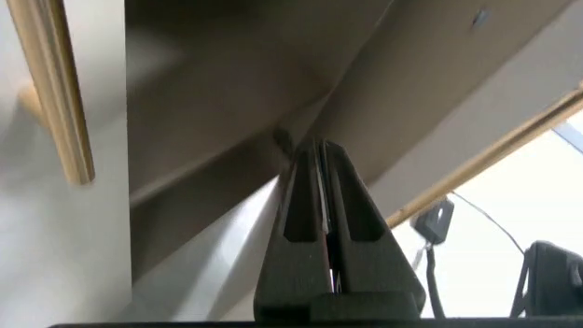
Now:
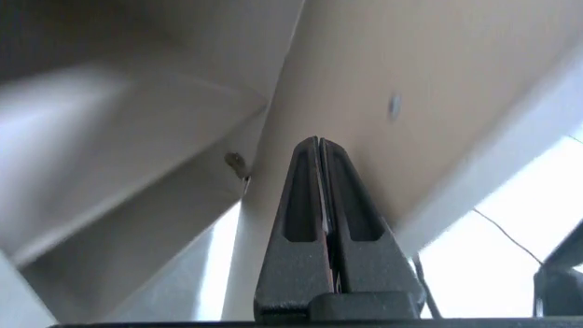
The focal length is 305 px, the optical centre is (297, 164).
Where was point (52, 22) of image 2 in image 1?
out of view
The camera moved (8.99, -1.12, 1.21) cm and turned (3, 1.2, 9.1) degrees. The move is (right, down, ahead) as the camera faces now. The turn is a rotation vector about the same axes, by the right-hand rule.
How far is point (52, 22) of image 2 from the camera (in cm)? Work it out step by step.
In image 1: out of view, so can't triangulate
Depth ≈ 50.4 cm
